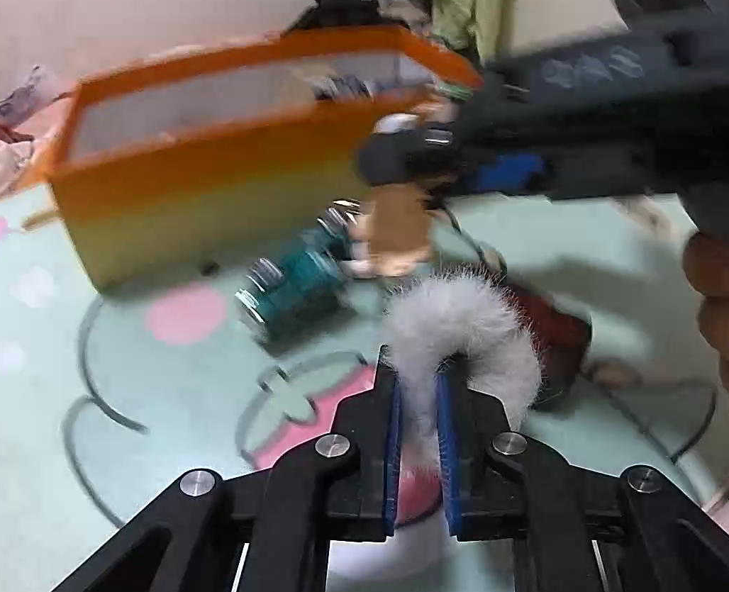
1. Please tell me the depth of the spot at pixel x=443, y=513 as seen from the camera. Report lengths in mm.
The camera is 131 millimetres from the spot at pixel x=443, y=513.
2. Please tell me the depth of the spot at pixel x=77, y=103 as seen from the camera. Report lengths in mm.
The camera is 203 millimetres from the spot at pixel x=77, y=103.
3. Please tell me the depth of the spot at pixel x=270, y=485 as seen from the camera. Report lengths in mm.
The camera is 71 millimetres from the spot at pixel x=270, y=485.
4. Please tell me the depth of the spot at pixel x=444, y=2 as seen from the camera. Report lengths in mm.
The camera is 1093 millimetres from the spot at pixel x=444, y=2.
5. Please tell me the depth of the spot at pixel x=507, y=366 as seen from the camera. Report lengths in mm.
The camera is 111 millimetres from the spot at pixel x=507, y=366.
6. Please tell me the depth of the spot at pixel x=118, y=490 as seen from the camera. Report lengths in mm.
The camera is 128 millimetres from the spot at pixel x=118, y=490.
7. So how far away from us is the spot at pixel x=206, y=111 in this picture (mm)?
About 267 millimetres from the camera.
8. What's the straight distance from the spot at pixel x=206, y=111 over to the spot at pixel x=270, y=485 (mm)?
Around 268 millimetres.
